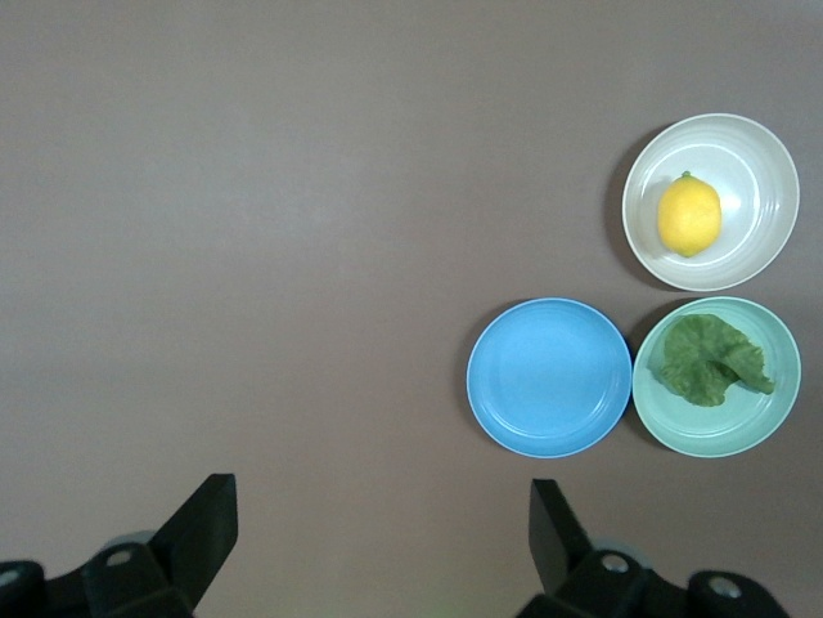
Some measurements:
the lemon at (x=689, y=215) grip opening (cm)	7
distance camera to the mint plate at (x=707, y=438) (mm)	611
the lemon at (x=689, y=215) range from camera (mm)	526
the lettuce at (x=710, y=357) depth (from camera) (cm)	60
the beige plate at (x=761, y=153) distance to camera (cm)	56
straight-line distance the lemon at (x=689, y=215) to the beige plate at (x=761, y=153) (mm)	128
